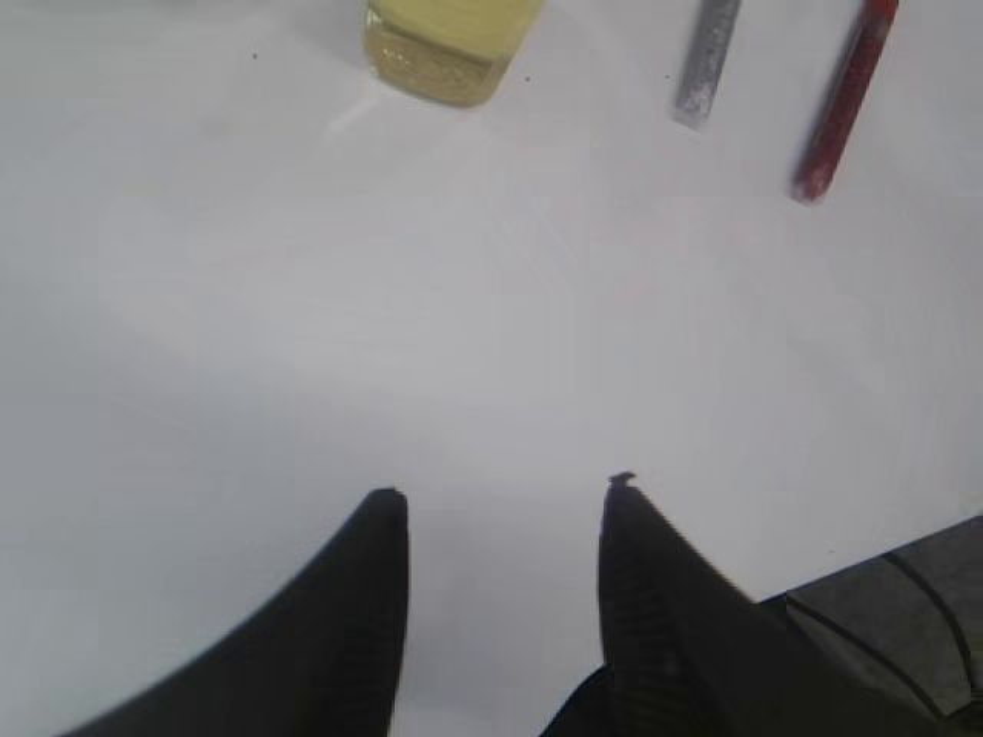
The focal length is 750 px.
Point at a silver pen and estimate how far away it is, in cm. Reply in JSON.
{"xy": [707, 62], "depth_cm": 34.4}
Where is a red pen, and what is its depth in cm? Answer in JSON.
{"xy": [845, 102], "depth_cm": 35.9}
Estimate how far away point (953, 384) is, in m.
0.372
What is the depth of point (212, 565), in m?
0.295
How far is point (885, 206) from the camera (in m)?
0.369
